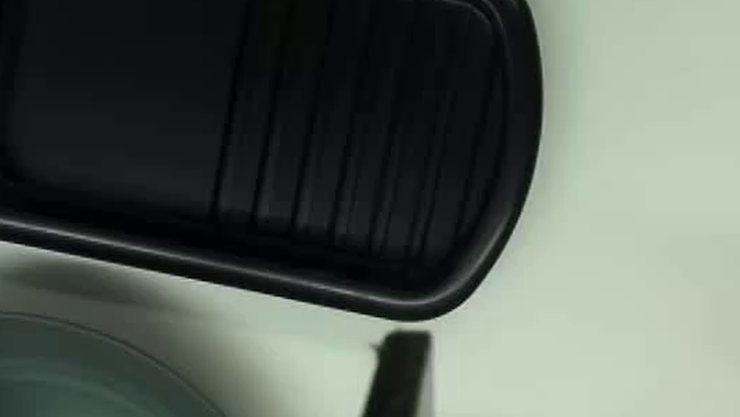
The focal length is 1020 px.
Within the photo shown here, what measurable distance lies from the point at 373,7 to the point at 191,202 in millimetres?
117

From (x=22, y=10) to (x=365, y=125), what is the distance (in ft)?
0.497

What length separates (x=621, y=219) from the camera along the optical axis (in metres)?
0.444

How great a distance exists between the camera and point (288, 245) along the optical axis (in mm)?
455

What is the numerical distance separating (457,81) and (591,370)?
0.145 meters

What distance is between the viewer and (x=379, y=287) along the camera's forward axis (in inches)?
17.18

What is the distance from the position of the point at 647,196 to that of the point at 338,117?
0.140 m

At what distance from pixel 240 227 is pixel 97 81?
8.7 cm

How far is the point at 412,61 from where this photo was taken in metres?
0.439

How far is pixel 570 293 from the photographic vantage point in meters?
0.451

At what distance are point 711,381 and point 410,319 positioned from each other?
142 mm

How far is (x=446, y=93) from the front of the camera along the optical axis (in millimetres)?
439

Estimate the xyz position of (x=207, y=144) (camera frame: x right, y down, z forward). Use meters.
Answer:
(-0.069, -0.027, 0.456)

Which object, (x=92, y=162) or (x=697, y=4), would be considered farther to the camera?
(x=92, y=162)

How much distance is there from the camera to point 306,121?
449 millimetres

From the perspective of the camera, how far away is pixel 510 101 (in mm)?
416

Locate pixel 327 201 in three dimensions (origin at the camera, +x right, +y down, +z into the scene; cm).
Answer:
(-1.8, -0.3, 45.3)

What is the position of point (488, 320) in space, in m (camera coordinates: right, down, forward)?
(0.054, 0.051, 0.457)

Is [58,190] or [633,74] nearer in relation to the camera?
[633,74]

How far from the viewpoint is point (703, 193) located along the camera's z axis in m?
0.437
